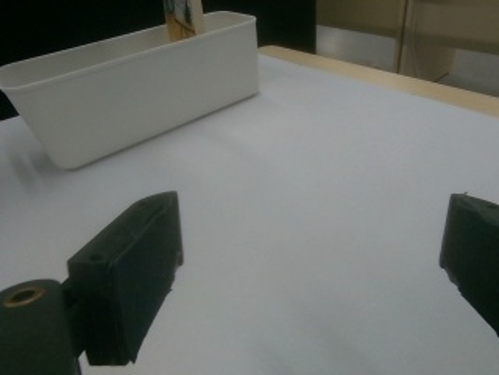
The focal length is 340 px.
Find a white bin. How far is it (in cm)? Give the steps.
Position in the image: (100, 94)
Edge pixels: (25, 120), (257, 60)
Apparent size = √((257 − 25)² + (120 − 60)²) = 240 px
Actual size ≈ 25.7 cm
Depth = focal length × actual size ÷ apparent size = 340 × 25.7 ÷ 240 = 36.4 cm
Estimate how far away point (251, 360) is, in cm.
18.6
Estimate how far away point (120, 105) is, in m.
0.350
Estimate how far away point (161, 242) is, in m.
0.084
